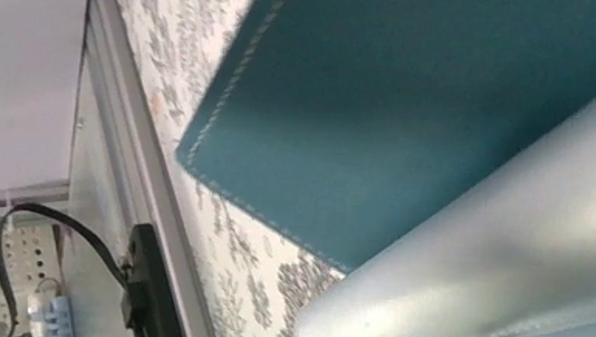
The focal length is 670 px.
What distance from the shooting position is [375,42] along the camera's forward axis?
8.4cm

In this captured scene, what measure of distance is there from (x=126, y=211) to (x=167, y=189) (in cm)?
6.8

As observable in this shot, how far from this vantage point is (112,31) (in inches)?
17.65

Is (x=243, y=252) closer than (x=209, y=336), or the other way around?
(x=243, y=252)

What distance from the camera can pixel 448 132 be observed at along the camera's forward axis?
94 millimetres

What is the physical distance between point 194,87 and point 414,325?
223mm

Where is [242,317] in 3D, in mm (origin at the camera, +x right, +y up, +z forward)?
(-24, -62, 278)

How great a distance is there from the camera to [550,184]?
0.076 meters

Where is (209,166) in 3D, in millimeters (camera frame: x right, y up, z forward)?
(-17, 0, 125)

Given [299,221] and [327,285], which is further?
[327,285]

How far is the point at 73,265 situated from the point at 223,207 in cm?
46.9

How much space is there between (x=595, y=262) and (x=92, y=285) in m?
0.578

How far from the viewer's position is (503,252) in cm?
8.3

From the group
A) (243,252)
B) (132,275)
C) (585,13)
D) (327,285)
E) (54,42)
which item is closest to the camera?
(585,13)

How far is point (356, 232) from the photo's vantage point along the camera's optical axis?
0.125m

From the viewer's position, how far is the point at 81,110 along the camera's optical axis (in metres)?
0.561

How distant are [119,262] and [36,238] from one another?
0.456m

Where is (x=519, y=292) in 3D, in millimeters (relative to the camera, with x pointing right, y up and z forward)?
(27, -15, 84)

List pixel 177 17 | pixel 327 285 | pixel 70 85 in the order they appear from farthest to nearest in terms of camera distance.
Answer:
pixel 70 85
pixel 177 17
pixel 327 285

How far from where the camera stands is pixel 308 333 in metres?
0.123

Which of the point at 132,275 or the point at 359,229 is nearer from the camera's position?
the point at 359,229

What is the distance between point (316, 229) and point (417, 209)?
0.024 meters

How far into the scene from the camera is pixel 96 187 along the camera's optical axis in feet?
1.700
